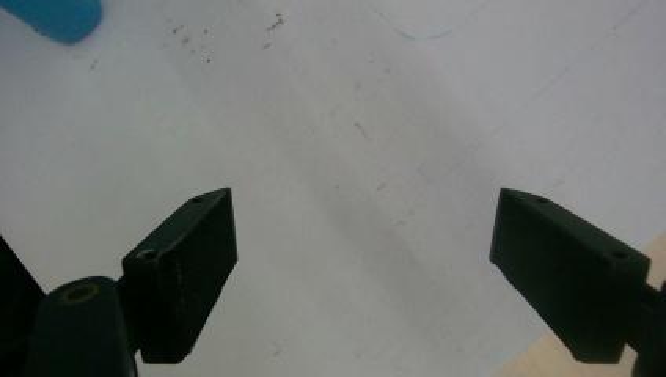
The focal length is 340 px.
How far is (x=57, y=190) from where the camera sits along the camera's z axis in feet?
0.768

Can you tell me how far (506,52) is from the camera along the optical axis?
0.765 ft

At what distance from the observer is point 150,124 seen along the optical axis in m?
0.235

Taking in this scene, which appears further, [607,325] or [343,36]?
[343,36]

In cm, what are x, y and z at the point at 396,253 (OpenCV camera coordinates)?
(4.3, 4.3, 22.7)

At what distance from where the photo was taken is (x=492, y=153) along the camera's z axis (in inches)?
9.03

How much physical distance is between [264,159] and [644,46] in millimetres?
270

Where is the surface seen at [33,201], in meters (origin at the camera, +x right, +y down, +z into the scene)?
(-0.206, 0.009, 0.234)

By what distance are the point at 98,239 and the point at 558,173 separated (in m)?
0.315

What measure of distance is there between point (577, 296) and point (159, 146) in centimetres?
24.1

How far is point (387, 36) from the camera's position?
0.772ft

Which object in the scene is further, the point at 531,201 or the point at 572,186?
the point at 572,186

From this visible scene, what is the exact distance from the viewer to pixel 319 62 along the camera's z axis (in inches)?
9.26

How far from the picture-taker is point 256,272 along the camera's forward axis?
0.228 metres

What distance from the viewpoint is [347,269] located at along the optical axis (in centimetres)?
22.7

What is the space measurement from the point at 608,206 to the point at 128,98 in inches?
13.20

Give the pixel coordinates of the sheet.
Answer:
[354,118]
